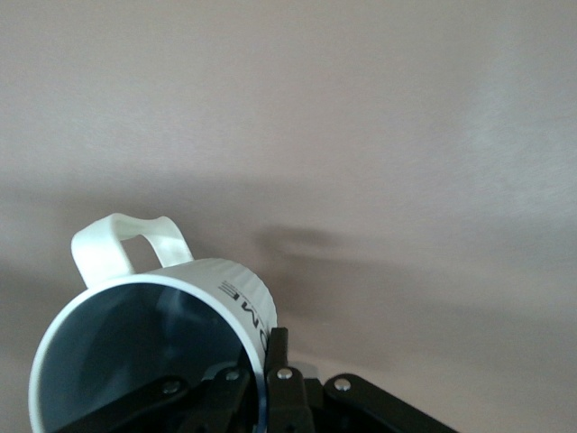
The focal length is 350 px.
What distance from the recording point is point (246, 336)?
127mm

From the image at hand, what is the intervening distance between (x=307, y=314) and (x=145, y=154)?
0.184 m

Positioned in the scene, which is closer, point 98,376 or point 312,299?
point 98,376

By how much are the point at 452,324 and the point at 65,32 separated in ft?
1.257

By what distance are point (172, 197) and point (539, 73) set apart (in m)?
0.280

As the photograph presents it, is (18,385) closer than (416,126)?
No

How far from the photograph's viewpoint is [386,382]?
0.270 metres

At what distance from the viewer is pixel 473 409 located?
0.862 ft

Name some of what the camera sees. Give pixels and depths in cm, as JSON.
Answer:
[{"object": "cup", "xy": [136, 347], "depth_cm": 18.3}]

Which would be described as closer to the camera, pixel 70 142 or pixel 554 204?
pixel 554 204

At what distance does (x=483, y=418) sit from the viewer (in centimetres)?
26.2

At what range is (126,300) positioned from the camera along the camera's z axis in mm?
171

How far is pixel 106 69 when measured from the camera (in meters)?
0.280

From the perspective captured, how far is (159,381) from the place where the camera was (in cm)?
11.0

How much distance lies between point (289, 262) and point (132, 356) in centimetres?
13.0

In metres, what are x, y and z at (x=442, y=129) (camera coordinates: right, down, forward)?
(0.107, -0.063, 0.246)

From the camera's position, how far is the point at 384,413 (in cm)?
9.4

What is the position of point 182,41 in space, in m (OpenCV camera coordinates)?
(-0.084, -0.137, 0.269)
